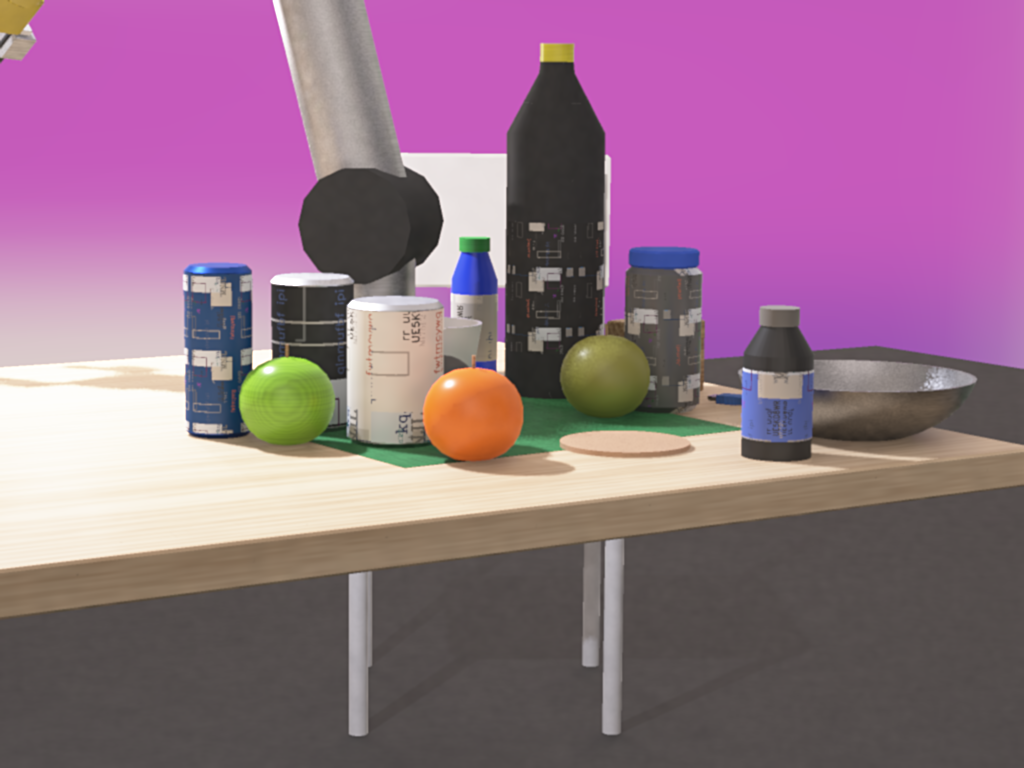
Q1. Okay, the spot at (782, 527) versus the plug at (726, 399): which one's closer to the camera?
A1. the plug at (726, 399)

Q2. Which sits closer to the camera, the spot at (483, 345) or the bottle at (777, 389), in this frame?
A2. the bottle at (777, 389)

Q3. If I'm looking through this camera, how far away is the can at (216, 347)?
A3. 1.7 m

